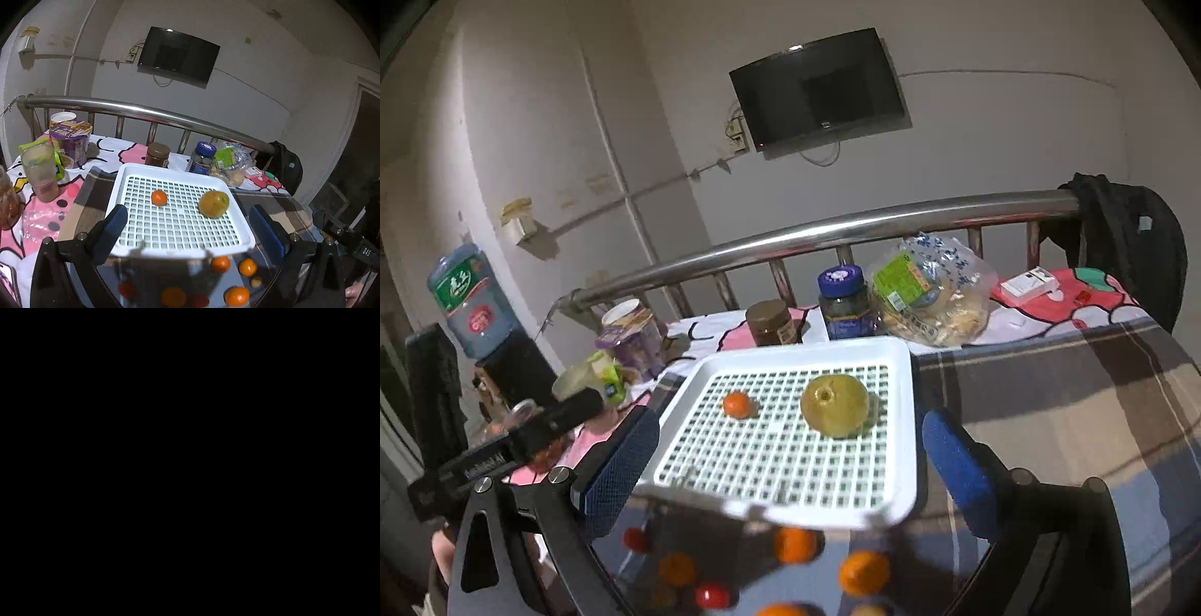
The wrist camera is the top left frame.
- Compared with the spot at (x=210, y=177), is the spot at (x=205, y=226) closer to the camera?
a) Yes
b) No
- a)
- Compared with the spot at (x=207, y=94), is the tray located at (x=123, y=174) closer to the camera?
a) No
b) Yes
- b)
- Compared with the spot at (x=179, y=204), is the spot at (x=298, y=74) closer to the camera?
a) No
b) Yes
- a)
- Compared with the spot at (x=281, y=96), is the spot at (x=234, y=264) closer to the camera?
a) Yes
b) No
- a)
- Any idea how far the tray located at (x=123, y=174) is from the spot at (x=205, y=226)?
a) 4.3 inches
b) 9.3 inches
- b)
